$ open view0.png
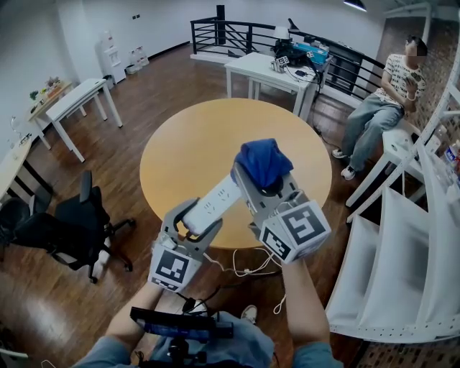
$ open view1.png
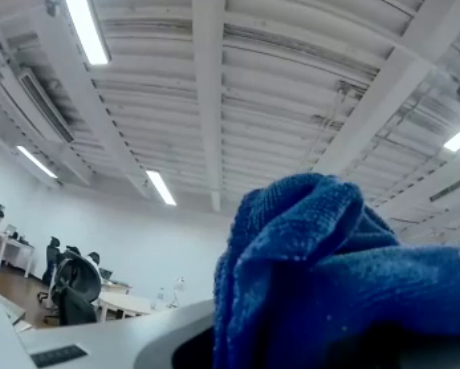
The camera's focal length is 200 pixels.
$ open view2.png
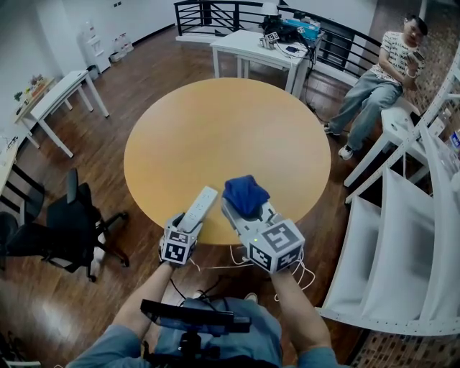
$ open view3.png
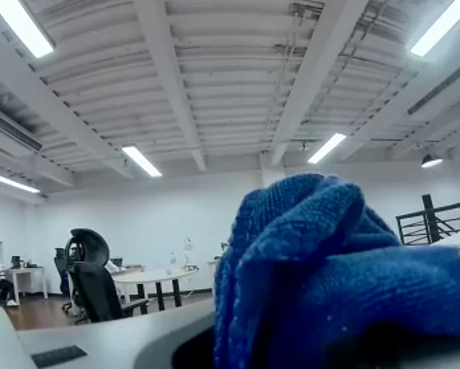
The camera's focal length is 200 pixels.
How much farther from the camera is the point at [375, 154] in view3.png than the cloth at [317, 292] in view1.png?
3.72 meters.

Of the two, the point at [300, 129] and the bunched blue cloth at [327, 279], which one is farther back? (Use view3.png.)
The point at [300, 129].

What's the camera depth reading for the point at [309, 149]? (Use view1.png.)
Roughly 2.35 meters.

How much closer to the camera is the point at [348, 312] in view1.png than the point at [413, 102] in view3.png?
2.00 meters.

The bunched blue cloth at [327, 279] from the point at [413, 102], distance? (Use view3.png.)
Roughly 3.50 meters.

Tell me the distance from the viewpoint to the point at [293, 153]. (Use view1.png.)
Roughly 2.49 meters.

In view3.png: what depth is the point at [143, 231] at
Roughly 3.81 meters.

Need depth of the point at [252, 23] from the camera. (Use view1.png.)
Roughly 1.30 meters.

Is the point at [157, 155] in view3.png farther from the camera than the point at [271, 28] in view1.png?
Yes.

